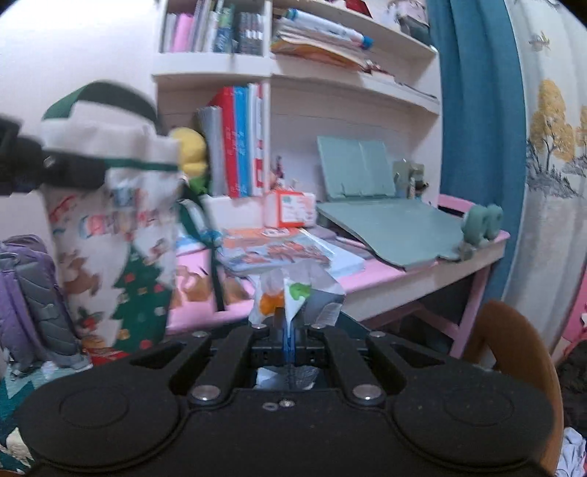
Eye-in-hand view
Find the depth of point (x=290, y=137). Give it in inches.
Approx. 34.4 in.
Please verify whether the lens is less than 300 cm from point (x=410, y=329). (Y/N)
Y.
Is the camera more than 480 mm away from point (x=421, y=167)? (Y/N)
Y.
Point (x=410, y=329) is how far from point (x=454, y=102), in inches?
Approx. 44.6 in.
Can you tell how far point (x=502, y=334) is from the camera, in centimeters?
Approx. 27.6 cm.
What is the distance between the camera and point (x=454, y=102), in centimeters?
Approx. 85.3 cm.
